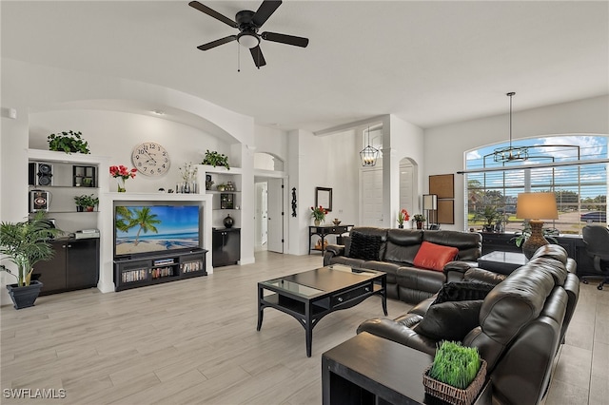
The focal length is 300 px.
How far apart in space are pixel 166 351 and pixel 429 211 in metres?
6.96

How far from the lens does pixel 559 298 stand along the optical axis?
1.73 m

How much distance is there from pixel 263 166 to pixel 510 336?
8690mm

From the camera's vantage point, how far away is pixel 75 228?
4.83m

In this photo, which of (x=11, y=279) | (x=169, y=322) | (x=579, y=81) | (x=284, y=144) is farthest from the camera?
(x=284, y=144)

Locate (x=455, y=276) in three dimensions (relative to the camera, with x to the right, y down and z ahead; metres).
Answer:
(1.77, 0.87, 3.56)

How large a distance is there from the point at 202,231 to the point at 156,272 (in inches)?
44.0

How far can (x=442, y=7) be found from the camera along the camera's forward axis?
116 inches

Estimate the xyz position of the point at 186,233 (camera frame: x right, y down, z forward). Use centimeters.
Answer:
(-215, 56, 552)

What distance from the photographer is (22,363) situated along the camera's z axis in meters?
2.51

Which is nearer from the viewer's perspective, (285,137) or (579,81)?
(579,81)

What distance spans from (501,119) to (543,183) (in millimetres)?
1634

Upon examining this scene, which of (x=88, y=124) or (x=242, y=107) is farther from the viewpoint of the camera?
(x=242, y=107)

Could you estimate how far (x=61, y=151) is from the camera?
14.3 ft

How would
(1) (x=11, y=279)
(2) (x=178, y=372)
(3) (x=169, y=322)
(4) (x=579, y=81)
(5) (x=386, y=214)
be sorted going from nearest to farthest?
(2) (x=178, y=372) → (3) (x=169, y=322) → (1) (x=11, y=279) → (4) (x=579, y=81) → (5) (x=386, y=214)

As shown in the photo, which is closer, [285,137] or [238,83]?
[238,83]

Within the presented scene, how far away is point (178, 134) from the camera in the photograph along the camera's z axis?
6059 mm

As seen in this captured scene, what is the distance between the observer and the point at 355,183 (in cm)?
948

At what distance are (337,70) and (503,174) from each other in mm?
4893

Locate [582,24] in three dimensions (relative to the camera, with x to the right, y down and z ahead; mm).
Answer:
(3006, -1927, 3277)

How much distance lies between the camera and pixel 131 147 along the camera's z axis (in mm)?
5461

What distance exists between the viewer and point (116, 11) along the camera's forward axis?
303cm

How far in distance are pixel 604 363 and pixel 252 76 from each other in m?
5.03
